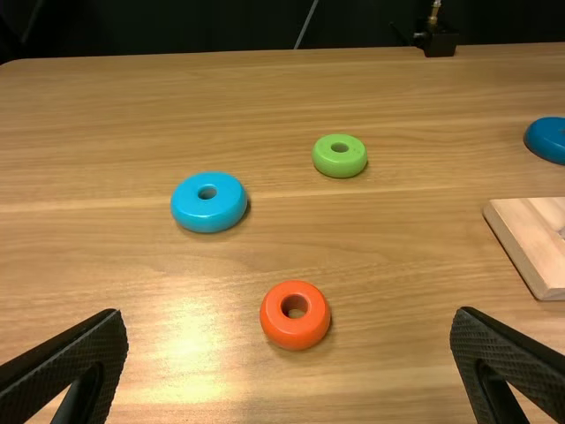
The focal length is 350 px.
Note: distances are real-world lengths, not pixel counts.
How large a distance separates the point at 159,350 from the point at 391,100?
1.259 ft

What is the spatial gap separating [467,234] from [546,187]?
110mm

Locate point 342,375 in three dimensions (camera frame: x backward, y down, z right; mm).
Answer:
(-199, 96, 33)

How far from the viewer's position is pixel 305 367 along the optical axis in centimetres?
20.3

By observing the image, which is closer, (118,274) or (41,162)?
(118,274)

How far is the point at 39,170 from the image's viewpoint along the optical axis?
341 mm

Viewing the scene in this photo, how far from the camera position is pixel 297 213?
0.969 ft

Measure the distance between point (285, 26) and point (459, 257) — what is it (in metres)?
0.500

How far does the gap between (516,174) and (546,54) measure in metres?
0.355

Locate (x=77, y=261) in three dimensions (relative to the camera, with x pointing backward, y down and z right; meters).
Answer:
(-0.261, 0.039, -0.159)

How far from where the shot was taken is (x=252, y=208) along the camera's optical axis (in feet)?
0.983

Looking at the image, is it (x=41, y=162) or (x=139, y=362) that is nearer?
(x=139, y=362)

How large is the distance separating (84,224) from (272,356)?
0.640ft

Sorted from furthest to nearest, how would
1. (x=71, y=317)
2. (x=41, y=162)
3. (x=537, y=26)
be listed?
(x=537, y=26) > (x=41, y=162) > (x=71, y=317)

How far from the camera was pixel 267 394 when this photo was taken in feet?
0.631

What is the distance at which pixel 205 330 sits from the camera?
0.220 meters

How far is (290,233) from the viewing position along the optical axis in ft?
0.915

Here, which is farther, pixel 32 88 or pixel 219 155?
pixel 32 88

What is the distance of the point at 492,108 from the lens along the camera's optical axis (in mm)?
421

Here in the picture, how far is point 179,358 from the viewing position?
208 mm

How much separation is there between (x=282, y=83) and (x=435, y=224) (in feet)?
0.969

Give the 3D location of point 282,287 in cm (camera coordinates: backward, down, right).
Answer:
(-22.0, 4.9, -0.2)

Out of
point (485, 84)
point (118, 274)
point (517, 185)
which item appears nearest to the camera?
point (118, 274)
